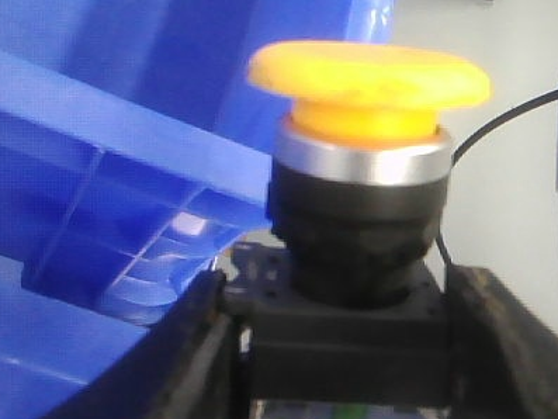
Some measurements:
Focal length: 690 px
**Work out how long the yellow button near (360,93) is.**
3.3 centimeters

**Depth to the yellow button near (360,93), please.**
9.5 centimeters

